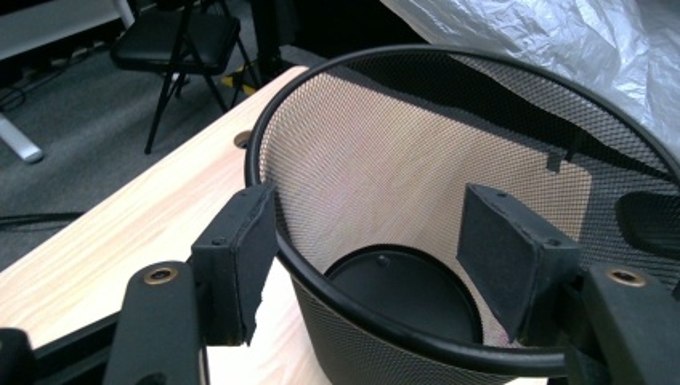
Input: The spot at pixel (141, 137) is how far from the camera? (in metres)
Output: Depth: 1.566 m.
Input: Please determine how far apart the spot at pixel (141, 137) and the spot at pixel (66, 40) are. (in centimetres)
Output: Straight line: 92.4 cm.
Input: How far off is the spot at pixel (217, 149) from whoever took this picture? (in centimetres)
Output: 58.7 cm, roughly.
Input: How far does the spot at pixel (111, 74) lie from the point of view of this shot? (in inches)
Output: Approximately 74.8 in.
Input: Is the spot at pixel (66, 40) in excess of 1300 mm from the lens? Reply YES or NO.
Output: YES
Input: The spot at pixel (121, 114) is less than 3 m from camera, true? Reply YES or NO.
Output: YES
